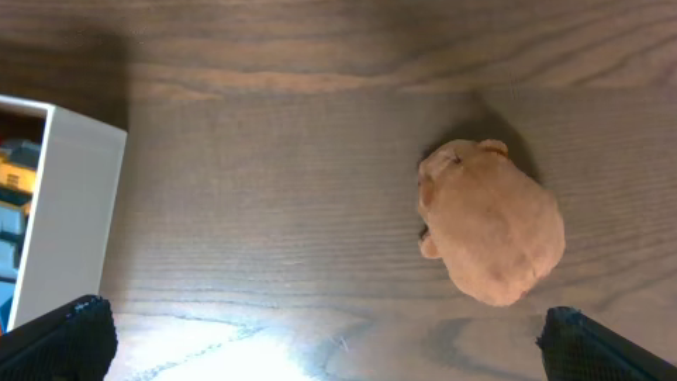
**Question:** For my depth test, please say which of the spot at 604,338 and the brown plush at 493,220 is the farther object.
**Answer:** the brown plush at 493,220

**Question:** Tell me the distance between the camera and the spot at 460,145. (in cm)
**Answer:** 31.9 cm

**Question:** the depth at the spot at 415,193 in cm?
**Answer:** 36.4 cm

